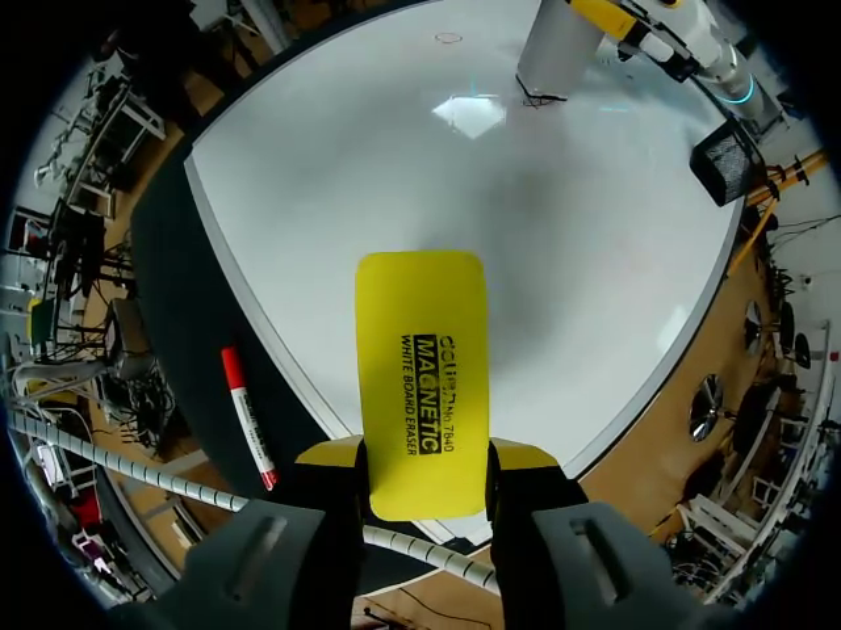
[INFO] grip width for the yellow eraser at (x=422, y=301) (inches): 1.7
[INFO] the red marker at (x=231, y=364) vs the yellow eraser at (x=422, y=301) farther: red marker
[INFO] true distance the red marker at (x=231, y=364) to the yellow eraser at (x=422, y=301) (inches): 8.1
